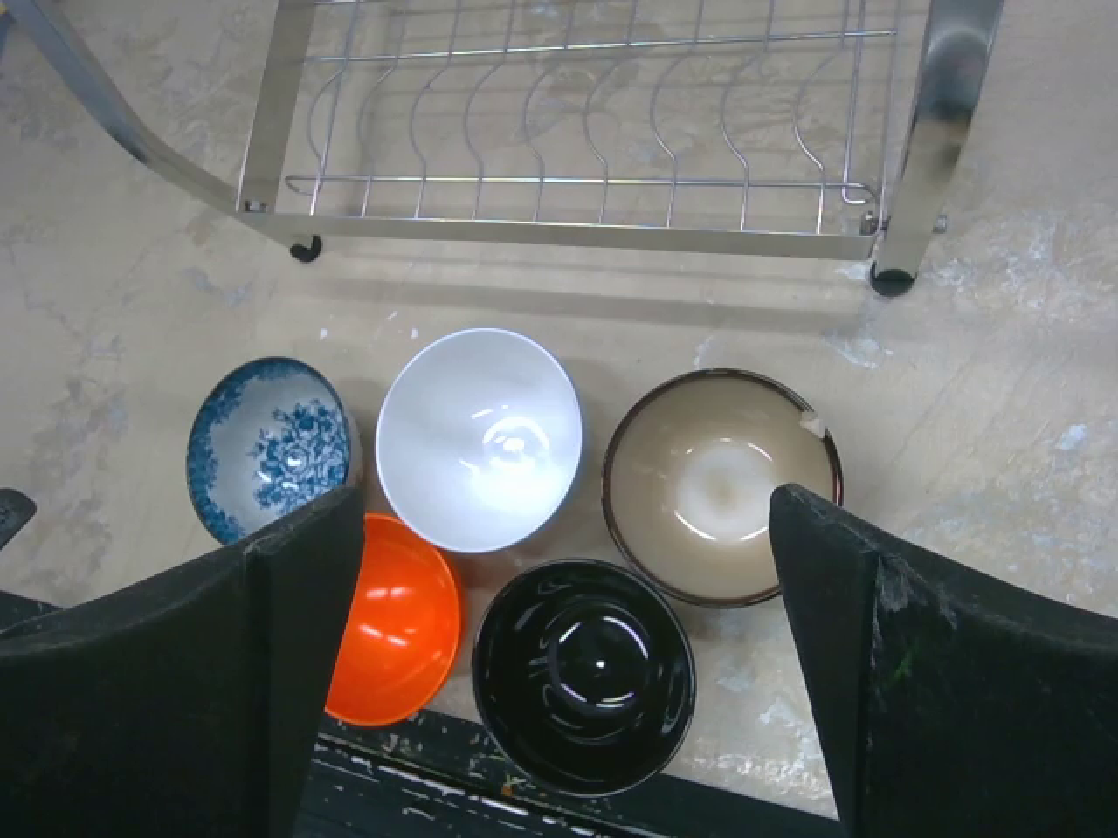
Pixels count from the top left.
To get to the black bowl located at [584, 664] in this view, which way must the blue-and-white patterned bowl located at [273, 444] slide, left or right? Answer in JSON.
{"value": "right"}
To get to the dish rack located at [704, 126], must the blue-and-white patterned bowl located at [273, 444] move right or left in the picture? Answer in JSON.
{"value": "right"}
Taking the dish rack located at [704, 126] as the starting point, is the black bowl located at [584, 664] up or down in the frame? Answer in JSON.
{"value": "down"}
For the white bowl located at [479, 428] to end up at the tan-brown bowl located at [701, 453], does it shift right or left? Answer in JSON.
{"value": "right"}
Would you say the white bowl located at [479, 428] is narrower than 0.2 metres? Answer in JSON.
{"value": true}
